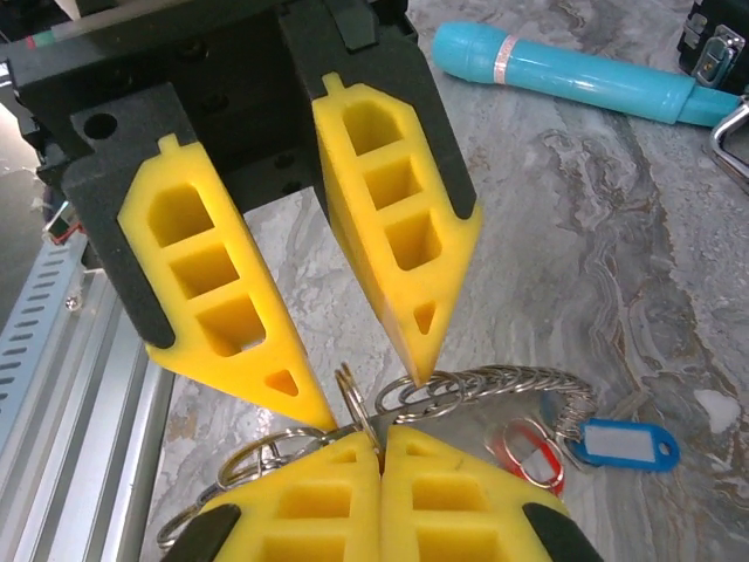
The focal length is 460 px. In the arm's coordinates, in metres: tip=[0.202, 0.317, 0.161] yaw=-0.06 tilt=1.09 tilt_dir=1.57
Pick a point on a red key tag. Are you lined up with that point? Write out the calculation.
Red key tag: at (533, 452)
Where the gripper would land if lowered vertically: (418, 548)
Error right in the image ~ 0.061 m
Error up in the image ~ 0.041 m
Image right, in the arm's axes = (cos(yaw), sin(yaw)) = (cos(-0.06), sin(-0.06)) = (0.998, -0.060)
Image up, in the arm's axes = (-sin(yaw), cos(yaw)) = (0.060, 0.998)
Move = error right * image right + error up * image up = 0.061 * (0.998, -0.060) + 0.041 * (0.060, 0.998) = (0.063, 0.037) m
Goal = tip + move = (0.202, 0.317) + (0.063, 0.037) = (0.265, 0.354) m
Distance to move = sqrt(0.063**2 + 0.037**2) = 0.073 m
Lined up (within 0.02 m)? 0.073 >= 0.02, so no
